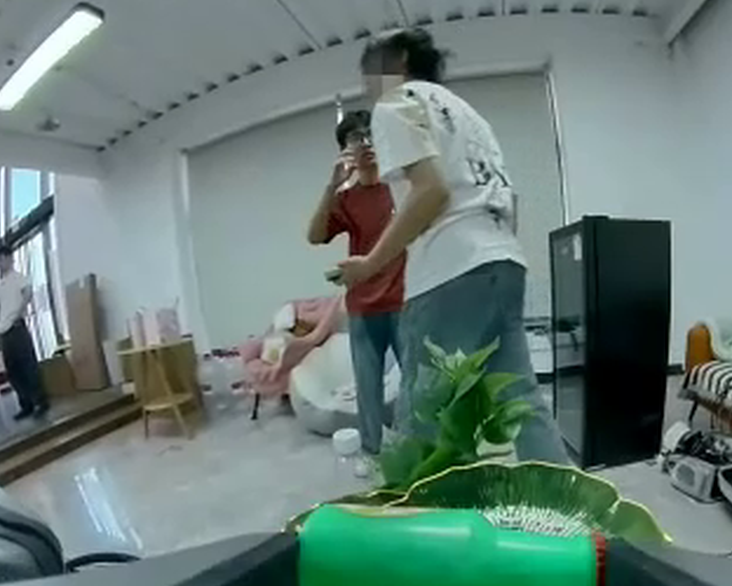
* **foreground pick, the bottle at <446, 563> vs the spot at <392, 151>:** The bottle at <446, 563>.
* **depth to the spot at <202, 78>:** 10.1 ft.
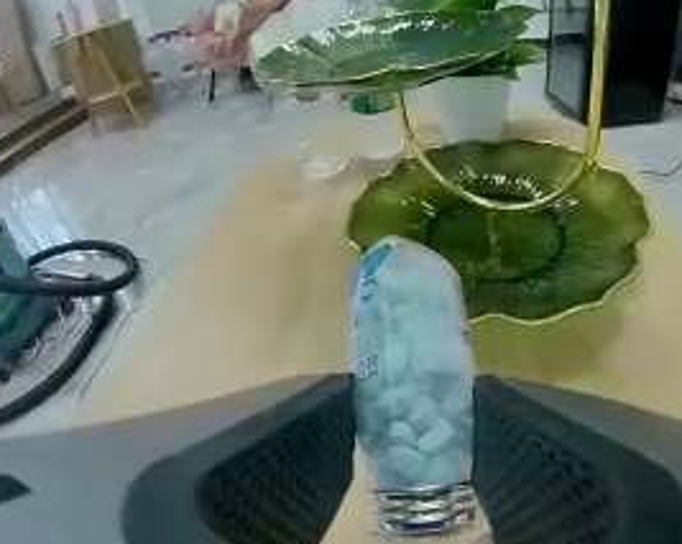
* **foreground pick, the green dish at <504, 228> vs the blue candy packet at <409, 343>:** The blue candy packet.
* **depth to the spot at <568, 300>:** 0.7 ft.
